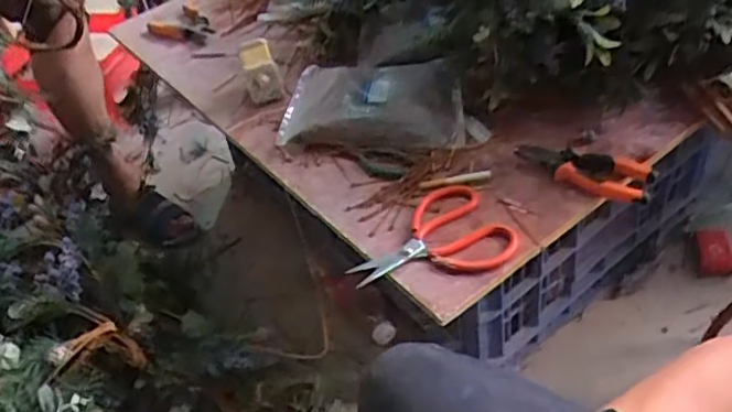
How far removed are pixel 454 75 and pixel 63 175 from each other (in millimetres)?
891

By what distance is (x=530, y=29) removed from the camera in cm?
78.1

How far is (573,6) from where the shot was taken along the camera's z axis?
2.427 ft

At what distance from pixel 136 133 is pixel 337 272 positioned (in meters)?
0.685

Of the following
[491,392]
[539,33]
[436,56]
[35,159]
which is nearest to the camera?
[491,392]

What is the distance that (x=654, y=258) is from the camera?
1238 mm

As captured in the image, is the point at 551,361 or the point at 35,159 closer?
the point at 551,361

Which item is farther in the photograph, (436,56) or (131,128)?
(131,128)

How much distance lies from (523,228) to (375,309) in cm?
48.5

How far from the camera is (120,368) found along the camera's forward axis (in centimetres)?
100.2

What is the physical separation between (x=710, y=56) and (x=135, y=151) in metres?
1.259

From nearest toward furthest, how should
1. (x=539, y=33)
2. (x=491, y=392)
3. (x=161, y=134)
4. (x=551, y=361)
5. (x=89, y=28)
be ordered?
(x=491, y=392) < (x=539, y=33) < (x=551, y=361) < (x=89, y=28) < (x=161, y=134)

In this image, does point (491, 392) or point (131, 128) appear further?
point (131, 128)

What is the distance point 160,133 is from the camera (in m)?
1.610

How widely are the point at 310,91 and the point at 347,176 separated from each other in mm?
152

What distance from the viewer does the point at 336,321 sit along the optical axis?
1.172m

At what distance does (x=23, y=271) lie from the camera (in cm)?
114.5

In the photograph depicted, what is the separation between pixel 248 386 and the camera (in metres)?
1.027

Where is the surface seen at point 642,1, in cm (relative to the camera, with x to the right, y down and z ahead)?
(31.9, -23.7, 75.2)

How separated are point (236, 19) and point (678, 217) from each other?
3.017 ft

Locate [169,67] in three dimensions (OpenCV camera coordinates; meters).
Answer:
(-0.318, -0.223, 1.049)

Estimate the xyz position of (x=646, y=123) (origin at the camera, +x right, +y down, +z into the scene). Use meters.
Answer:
(0.359, -0.105, 0.832)

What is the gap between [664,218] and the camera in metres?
1.264
